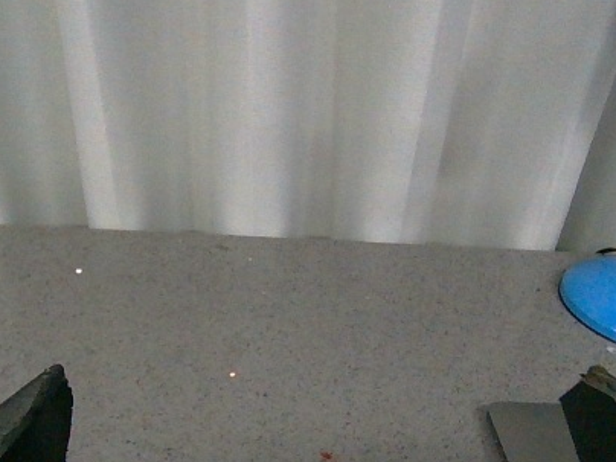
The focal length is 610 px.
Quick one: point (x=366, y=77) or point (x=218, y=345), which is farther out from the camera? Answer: point (x=366, y=77)
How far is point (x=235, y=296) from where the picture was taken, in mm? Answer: roughly 542mm
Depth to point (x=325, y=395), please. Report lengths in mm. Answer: roughly 443mm
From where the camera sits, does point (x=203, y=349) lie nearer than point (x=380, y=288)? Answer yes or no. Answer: yes
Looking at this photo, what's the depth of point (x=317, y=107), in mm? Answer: roughly 588mm
